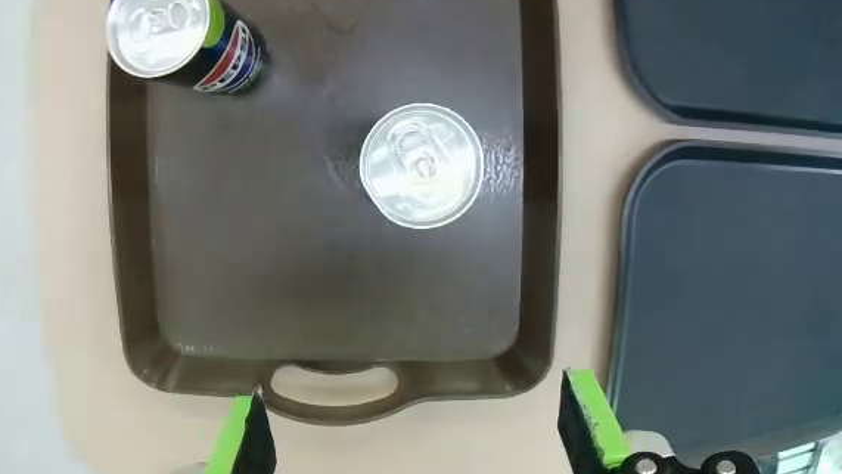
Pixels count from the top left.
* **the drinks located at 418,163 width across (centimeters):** 5.2
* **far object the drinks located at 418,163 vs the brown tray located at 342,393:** brown tray
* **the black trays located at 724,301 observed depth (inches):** 13.8
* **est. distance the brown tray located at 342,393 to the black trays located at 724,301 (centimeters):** 29.7
